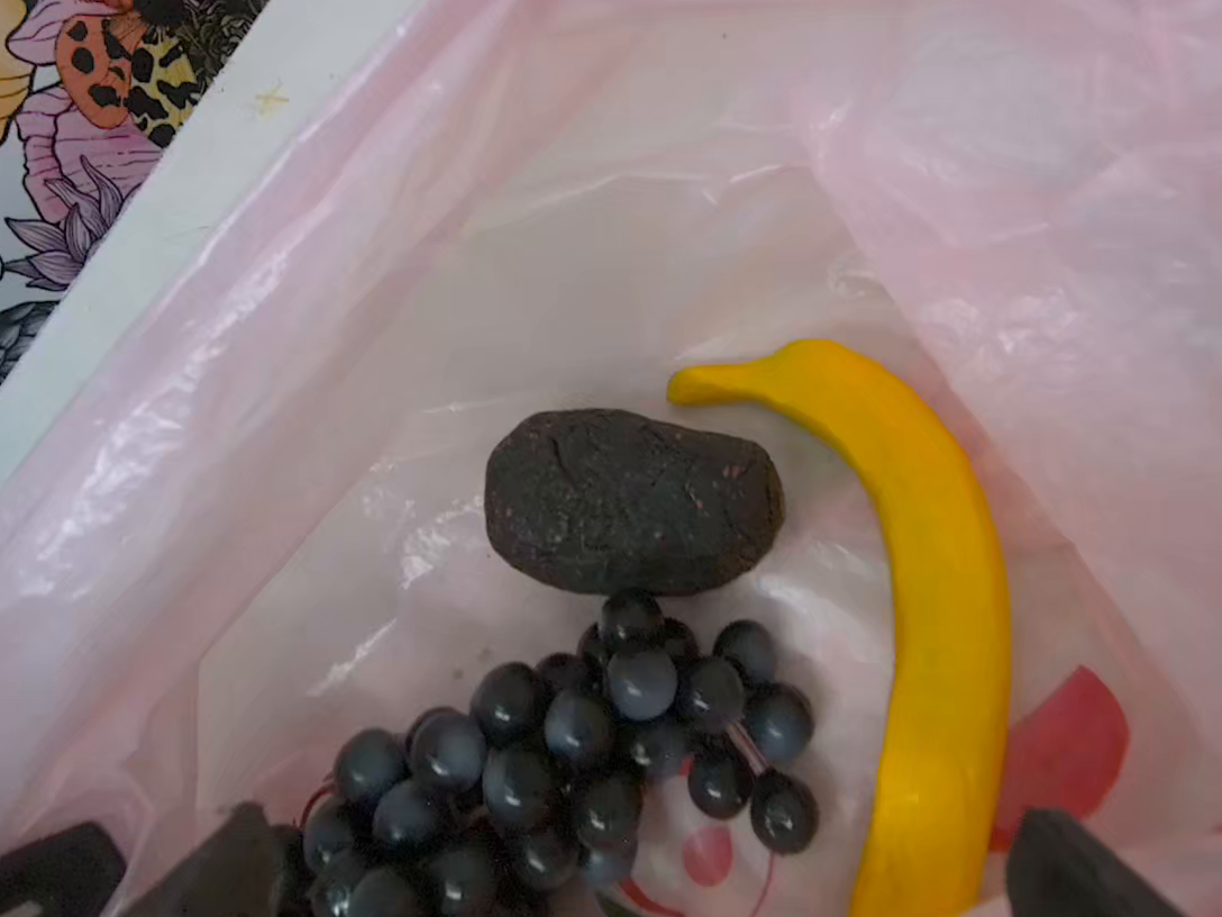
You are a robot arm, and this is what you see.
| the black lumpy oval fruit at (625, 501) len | 8.5 centimetres |
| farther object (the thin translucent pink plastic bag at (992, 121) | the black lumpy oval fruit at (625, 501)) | The black lumpy oval fruit |
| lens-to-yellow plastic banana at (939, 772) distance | 18.1 centimetres |
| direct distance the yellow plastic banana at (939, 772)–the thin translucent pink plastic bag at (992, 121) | 13.8 centimetres |
